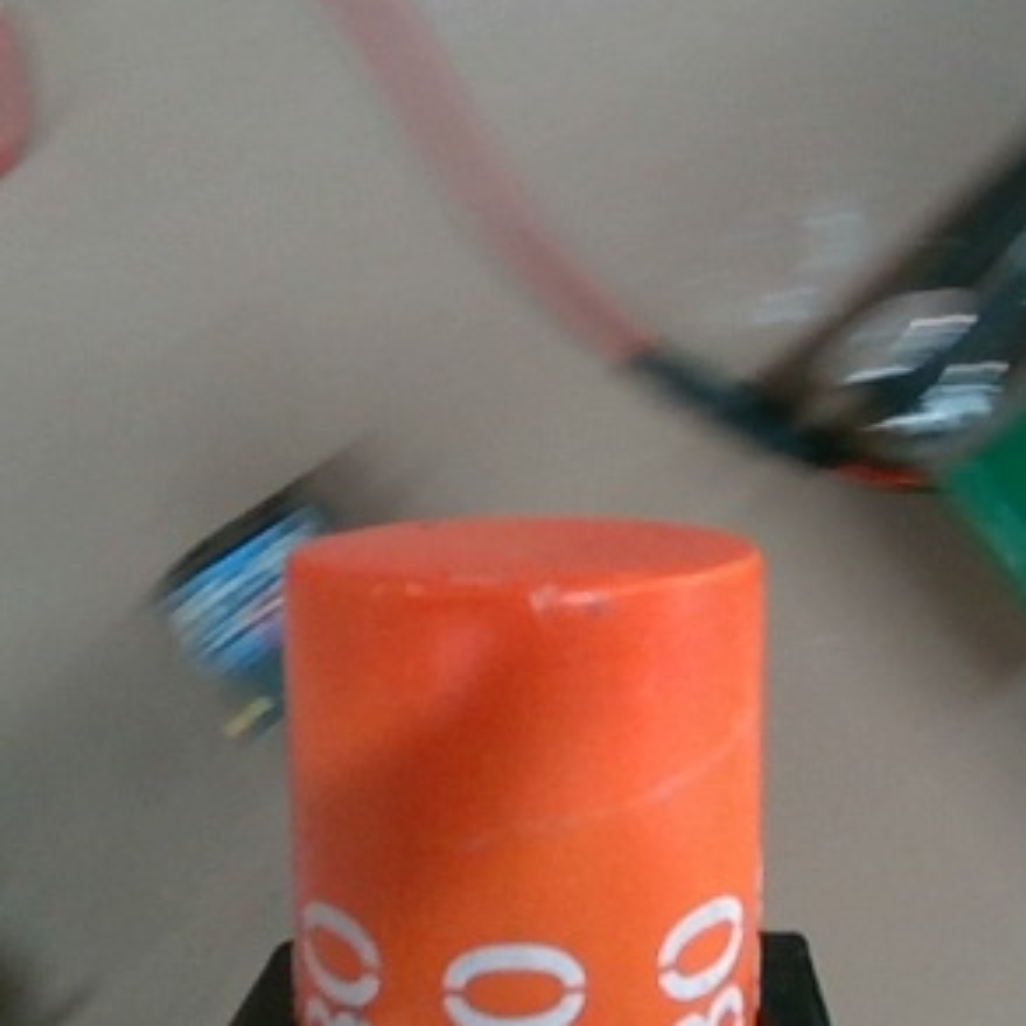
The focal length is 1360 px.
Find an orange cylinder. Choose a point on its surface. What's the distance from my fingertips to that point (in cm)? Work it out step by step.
Where the fingertips would meet: pixel (542, 1008), depth ≈ 16.4 cm
Orange cylinder: pixel (527, 698), depth ≈ 10.9 cm
Forward = object depth − fingertip depth = 10.9 − 16.4 = -5.5 cm
Right of the fingertips ≈ 0.2 cm
Down from the fingertips ≈ -4.6 cm
Distance = √(forward² + right² + down²) = √((-5.5)² + 0.2² + (-4.6)²) = 7.2 cm
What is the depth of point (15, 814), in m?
0.32
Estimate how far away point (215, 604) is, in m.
0.29
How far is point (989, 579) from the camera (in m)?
0.37
